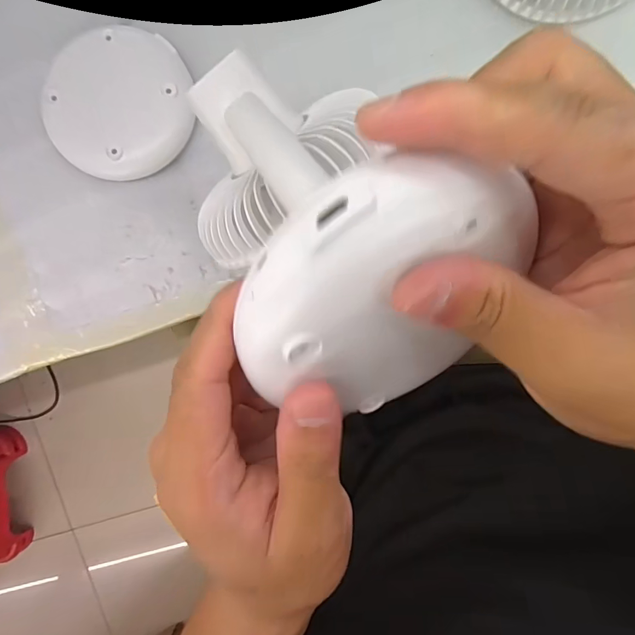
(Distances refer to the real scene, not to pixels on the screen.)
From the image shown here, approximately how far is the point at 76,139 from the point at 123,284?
0.108m

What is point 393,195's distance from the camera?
10.0 cm

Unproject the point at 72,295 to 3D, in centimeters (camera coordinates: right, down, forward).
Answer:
(-19.7, -1.8, 33.2)

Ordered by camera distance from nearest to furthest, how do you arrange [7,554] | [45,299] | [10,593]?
1. [45,299]
2. [7,554]
3. [10,593]

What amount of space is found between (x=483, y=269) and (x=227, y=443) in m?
0.094

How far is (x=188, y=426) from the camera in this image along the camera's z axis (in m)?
0.126

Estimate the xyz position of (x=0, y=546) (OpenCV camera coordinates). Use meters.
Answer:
(-0.898, 0.648, 1.168)

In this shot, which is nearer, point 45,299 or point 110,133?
point 110,133

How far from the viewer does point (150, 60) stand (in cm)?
29.7

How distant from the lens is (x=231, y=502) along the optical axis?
13.1 centimetres

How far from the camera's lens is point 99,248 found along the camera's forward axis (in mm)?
311

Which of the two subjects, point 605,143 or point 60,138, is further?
point 60,138

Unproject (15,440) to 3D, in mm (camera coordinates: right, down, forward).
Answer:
(-890, 362, 1211)

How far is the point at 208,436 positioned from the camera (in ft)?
0.421

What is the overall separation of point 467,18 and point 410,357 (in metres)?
0.268

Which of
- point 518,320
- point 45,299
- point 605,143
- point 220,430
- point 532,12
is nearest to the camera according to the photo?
point 605,143

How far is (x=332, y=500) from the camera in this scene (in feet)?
0.443

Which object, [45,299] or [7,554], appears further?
[7,554]

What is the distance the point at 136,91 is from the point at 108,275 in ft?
0.446

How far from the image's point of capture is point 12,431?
121.2cm

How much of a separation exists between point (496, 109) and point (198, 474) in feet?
0.416

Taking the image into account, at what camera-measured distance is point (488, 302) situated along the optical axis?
4.32 inches

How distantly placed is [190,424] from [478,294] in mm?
92
